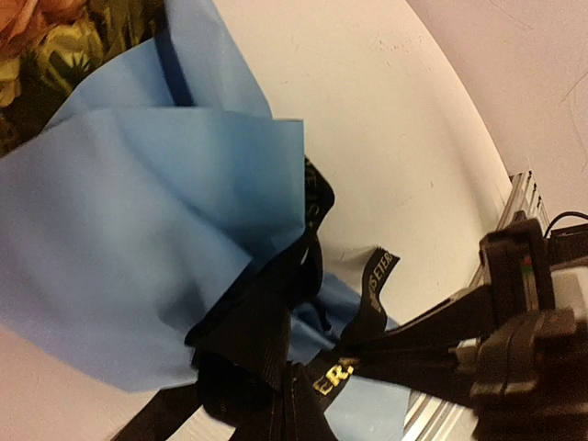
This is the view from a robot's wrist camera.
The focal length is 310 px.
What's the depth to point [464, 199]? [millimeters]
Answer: approximately 346 millimeters
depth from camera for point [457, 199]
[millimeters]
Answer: approximately 338 millimeters
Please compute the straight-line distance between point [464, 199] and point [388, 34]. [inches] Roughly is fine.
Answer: approximately 9 inches
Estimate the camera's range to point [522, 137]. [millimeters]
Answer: approximately 409 millimeters
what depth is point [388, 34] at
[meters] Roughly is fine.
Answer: approximately 0.34 meters
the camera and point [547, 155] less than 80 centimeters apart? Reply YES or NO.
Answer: YES
